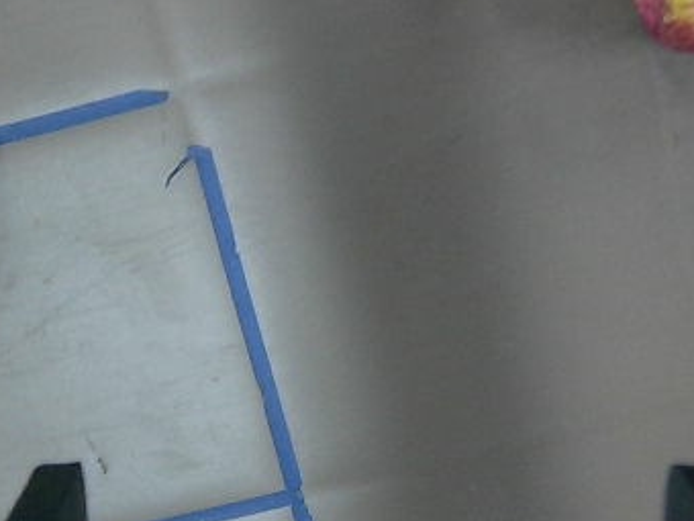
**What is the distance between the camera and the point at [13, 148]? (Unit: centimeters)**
Close to 47.8 centimeters.

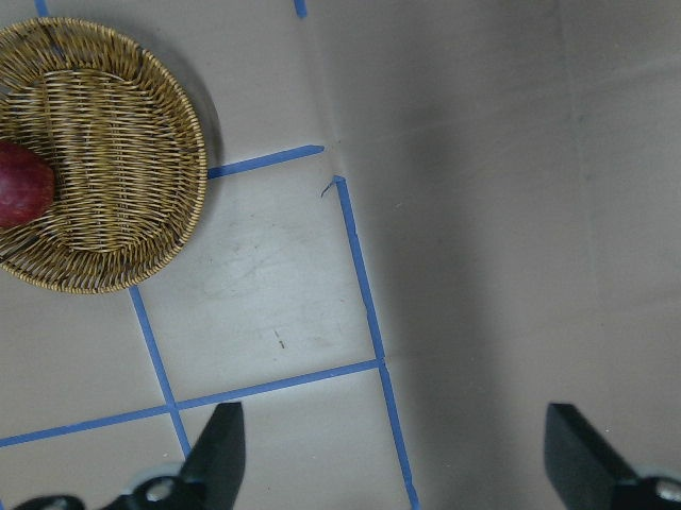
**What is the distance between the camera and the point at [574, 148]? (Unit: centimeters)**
Close to 48.4 centimeters.

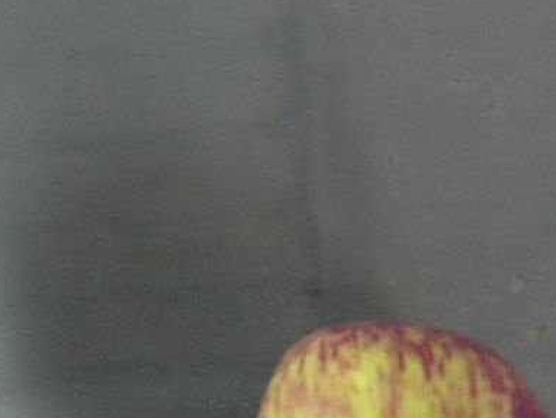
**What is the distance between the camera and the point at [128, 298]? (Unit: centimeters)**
Close to 16.5 centimeters.

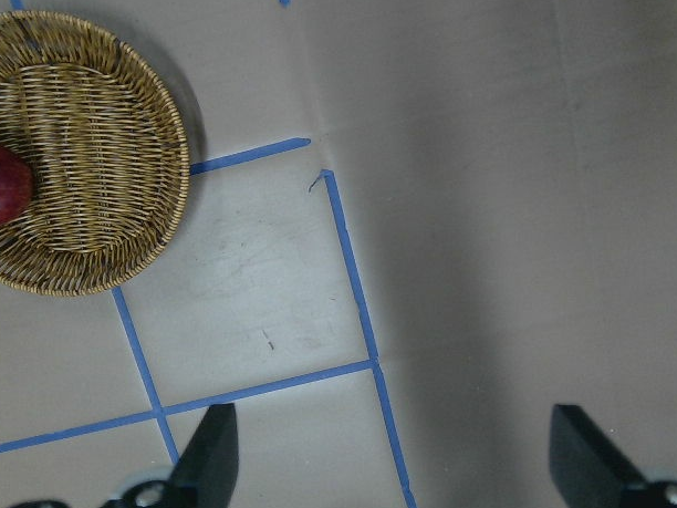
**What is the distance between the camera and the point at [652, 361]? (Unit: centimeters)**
Close to 53.0 centimeters.

